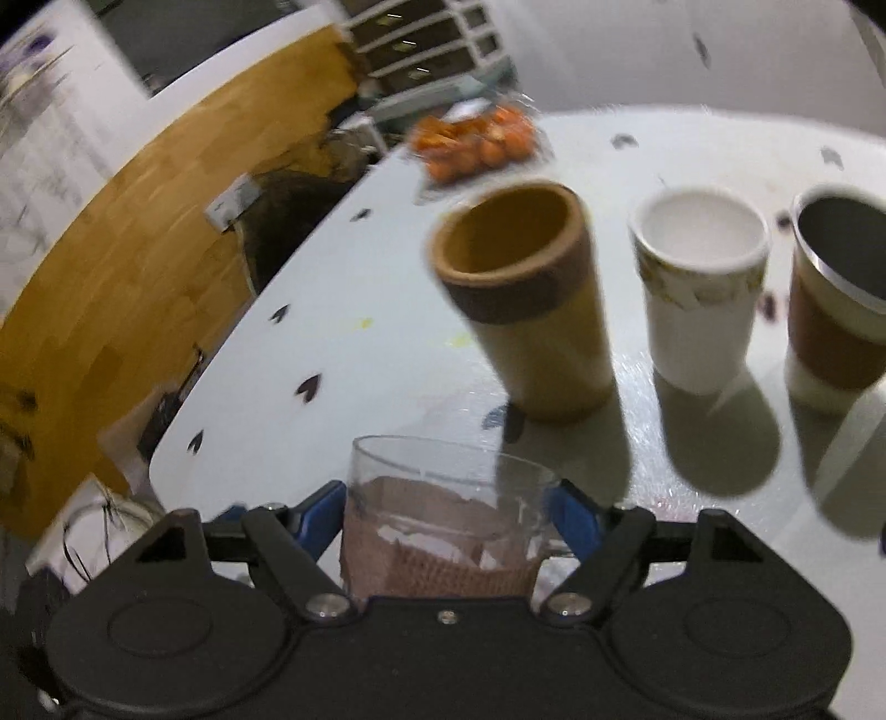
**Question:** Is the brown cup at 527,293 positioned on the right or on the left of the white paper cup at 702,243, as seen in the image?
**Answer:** Left.

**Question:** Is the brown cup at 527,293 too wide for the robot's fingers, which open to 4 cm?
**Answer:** Yes.

